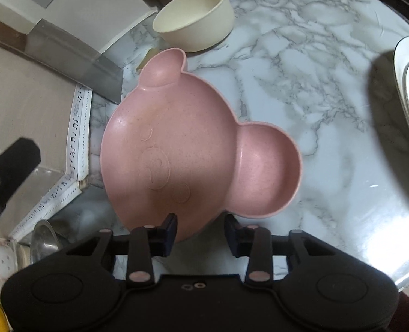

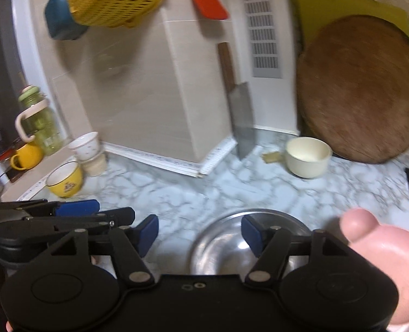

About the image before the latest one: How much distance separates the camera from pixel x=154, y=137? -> 228 millimeters
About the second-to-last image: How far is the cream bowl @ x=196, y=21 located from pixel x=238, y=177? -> 176 millimeters
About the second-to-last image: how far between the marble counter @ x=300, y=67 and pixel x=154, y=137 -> 180 millimeters
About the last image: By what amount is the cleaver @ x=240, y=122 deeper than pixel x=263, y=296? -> 437 millimeters
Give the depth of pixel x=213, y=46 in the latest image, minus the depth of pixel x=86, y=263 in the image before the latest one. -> 311 millimeters
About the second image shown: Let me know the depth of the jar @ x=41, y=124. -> 497 millimeters
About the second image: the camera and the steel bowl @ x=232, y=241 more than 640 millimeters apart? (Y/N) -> N
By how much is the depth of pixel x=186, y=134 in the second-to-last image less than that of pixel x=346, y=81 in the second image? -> 124 millimeters
